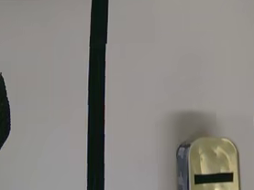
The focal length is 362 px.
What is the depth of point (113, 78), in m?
0.407
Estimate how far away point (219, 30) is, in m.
0.459
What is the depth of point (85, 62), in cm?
40.3
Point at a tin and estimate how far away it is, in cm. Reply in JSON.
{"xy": [216, 157], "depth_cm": 37.2}
